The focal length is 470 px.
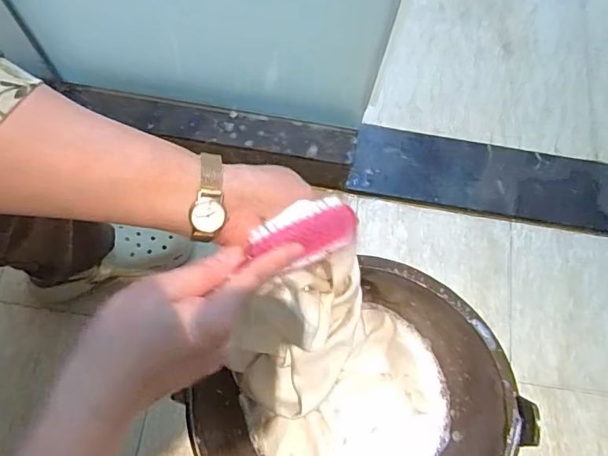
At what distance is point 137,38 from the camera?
0.708 m

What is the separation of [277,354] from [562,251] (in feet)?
2.118

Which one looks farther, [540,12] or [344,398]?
[540,12]

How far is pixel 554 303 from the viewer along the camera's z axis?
32.33 inches

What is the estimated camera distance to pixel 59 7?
0.664 metres

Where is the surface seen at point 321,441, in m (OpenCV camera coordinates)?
(0.019, 0.224, 0.490)

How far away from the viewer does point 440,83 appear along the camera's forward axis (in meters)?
0.948

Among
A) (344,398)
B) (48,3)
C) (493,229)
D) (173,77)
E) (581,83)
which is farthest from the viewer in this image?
(581,83)

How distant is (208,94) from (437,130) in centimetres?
44.5

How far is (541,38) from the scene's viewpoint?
39.11 inches

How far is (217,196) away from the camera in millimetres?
320

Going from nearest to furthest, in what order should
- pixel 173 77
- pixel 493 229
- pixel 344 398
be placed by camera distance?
pixel 344 398
pixel 173 77
pixel 493 229

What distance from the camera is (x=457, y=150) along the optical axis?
2.985 ft

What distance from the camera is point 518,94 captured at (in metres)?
0.954

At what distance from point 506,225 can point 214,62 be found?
59.3 cm

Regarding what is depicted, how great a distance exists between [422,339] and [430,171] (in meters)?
0.442

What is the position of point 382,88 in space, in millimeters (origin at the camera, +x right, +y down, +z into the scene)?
(154, -272, 913)

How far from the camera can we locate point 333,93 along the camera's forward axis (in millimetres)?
743

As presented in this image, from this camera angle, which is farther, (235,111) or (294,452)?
(235,111)

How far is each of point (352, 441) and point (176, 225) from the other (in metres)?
0.325

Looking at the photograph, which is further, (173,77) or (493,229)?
(493,229)

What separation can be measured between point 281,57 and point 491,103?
0.471 meters

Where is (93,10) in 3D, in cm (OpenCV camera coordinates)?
(-30.3, -31.2, 67.1)
